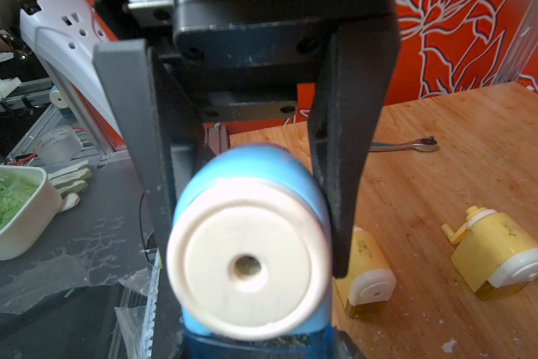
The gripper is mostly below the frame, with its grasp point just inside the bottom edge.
How much should the hand move in the plane at right angles to the fingers to point right at the light blue pencil sharpener at [249, 245], in cm? Answer: 0.4 to the left and 4.5 up
